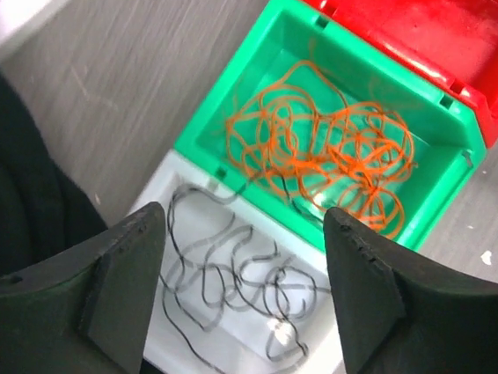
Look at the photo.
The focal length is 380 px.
For alignment with the red bin at (x=470, y=13), the direction of travel is right.
The estimated depth of the red bin at (x=470, y=13) from the camera is 29.7 centimeters.
